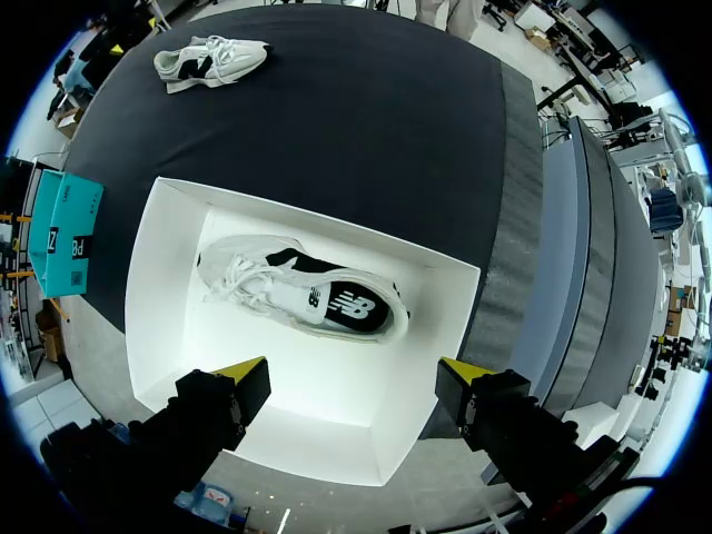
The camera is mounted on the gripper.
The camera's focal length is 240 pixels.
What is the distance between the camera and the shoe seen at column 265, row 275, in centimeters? The camera is 25.7 cm from the shoe seen at column 265, row 275.
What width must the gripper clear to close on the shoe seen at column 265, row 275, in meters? Best guess: 0.083 m.
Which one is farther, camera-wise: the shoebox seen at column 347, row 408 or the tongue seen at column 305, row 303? The farther one is the shoebox.
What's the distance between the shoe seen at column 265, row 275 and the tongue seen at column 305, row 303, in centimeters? About 5.7 cm, straight-line.
